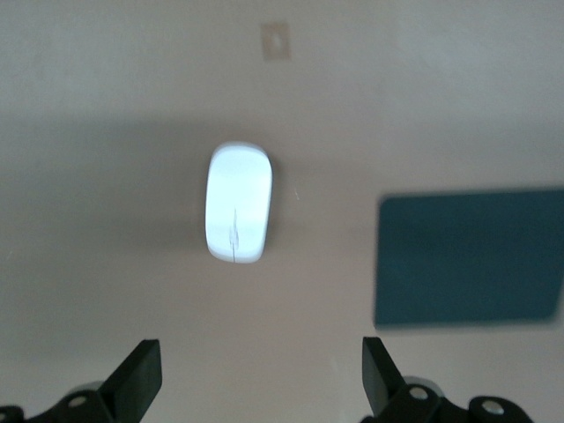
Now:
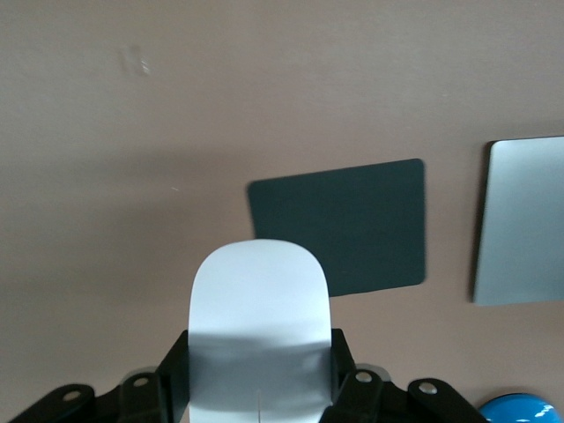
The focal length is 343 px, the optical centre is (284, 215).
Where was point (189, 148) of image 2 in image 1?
[323, 153]
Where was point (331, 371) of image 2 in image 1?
on the gripper
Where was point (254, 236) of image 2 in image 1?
[376, 258]
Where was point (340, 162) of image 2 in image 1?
[490, 182]
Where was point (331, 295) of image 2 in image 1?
[446, 325]
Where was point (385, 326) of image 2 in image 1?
[497, 361]
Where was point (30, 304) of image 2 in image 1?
[113, 312]
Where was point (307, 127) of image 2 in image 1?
[461, 139]
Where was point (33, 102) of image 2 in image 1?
[150, 87]
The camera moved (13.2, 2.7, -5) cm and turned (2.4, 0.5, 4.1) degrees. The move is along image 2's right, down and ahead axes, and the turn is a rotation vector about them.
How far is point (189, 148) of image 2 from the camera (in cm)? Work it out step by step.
In image 1: (323, 153)
Lens distortion: small
Without the rotation = (323, 153) rotated by (-2.4, -0.5, -4.1) degrees = (316, 165)
Parallax in x = 316 − 189 = 127 px
Pixels from centre = 316 − 284 = 32 px
Depth = (focal length × move right − pixels from centre × move ahead) ÷ parallax = (343 × 13.2 − 32 × (-5)) ÷ 127 = (4527.6 − (-160)) ÷ 127 = 4687.6 ÷ 127 = 36.9 cm
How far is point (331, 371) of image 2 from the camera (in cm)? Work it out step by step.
In image 1: it moves with the camera, so can't triangulate
Depth ≈ 13.4 cm
